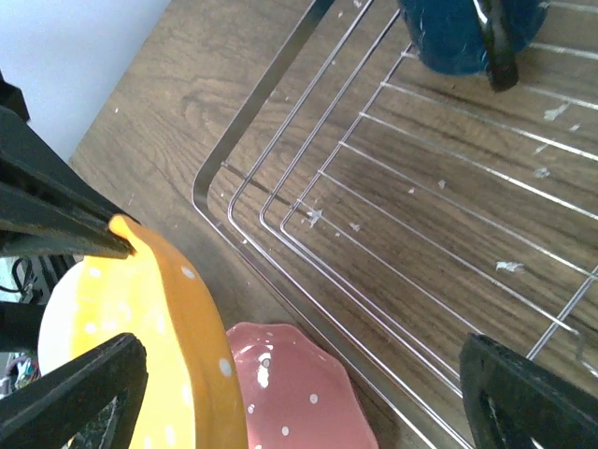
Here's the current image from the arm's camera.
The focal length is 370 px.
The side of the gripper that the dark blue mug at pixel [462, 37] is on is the right.
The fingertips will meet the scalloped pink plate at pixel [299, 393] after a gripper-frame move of 0.00 m to the left, 0.16 m down and 0.12 m forward.
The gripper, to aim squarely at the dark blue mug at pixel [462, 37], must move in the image up.
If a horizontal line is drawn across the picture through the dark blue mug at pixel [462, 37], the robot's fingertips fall below it.
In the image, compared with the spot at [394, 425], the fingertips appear higher.
